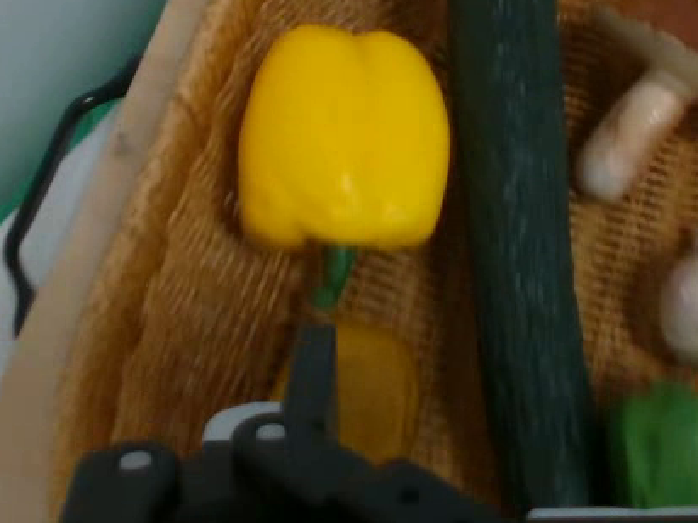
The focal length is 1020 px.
How far do you reckon the spot at pixel (x=158, y=420) is from the spot at pixel (x=308, y=172)? Roughly is fine. -> The actual distance between the spot at pixel (x=158, y=420) and the spot at pixel (x=308, y=172) is close to 10 centimeters.
Report the depth value at the spot at pixel (x=325, y=338). Roughly is fine. -> The distance from the camera to the spot at pixel (x=325, y=338) is 17 centimeters.
Which of these is closer to the viewer: the spot at pixel (x=330, y=466) or the spot at pixel (x=308, y=172)? -> In the comparison between the spot at pixel (x=330, y=466) and the spot at pixel (x=308, y=172), the closer to the camera is the spot at pixel (x=330, y=466).
Give me the range from the camera to the spot at pixel (x=539, y=219). Roughly is fine. -> The spot at pixel (x=539, y=219) sits 34 centimeters from the camera.
is the spot at pixel (x=269, y=5) closer than 70 centimeters to the camera
(yes/no) -> Yes
